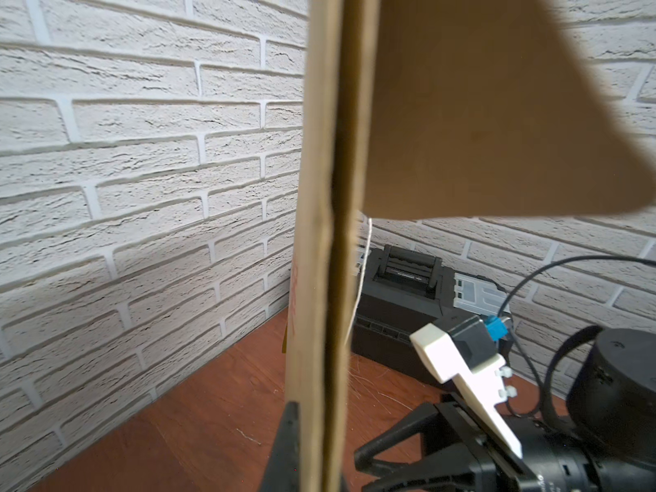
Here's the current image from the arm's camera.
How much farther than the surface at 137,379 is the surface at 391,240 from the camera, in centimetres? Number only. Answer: 32.3
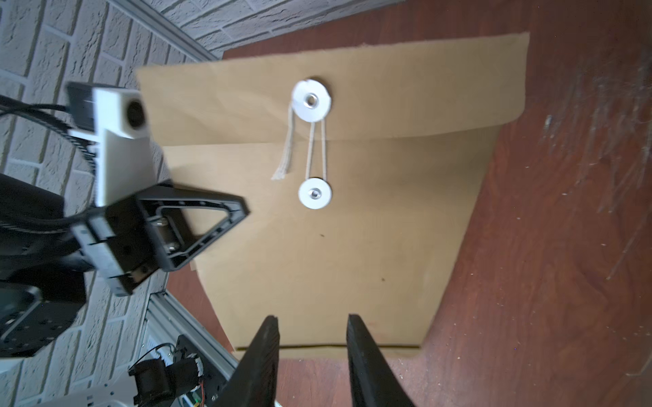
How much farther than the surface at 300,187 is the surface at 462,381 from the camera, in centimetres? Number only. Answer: 10.4
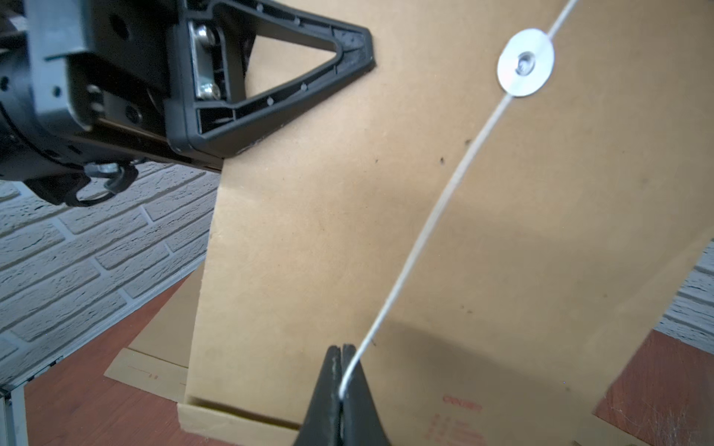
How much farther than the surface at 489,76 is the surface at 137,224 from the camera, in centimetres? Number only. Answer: 40.8
